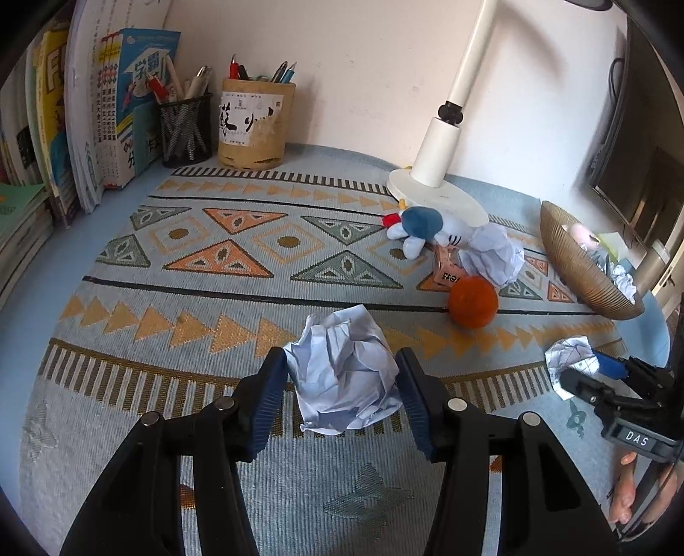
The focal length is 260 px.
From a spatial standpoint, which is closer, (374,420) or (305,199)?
(374,420)

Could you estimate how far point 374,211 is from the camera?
284 mm

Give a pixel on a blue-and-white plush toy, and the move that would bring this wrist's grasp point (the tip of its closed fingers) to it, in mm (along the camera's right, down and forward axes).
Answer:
[421, 227], offset (73, -86, 90)

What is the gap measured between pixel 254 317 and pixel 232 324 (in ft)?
0.048

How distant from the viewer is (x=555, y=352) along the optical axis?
0.595ft

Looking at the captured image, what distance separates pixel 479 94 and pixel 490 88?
2.8 cm

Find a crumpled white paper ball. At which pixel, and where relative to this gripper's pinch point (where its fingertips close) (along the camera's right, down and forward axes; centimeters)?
(342, 364), offset (0.2, -0.3, -2.9)

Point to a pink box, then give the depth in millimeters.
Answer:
[449,270], 209 millimeters

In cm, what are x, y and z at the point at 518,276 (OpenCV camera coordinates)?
(21.8, -1.1, 26.6)

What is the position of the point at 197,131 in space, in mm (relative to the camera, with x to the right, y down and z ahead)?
(-194, -211, 276)

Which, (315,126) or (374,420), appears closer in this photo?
(374,420)

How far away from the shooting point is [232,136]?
0.265 metres

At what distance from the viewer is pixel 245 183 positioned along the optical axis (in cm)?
27.7

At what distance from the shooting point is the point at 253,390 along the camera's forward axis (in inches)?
3.19

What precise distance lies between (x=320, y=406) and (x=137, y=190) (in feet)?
1.039

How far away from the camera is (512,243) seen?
0.166 meters

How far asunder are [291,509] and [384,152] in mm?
451

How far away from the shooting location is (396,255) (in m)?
0.234

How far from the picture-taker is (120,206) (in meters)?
0.206

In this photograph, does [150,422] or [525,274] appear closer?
[150,422]
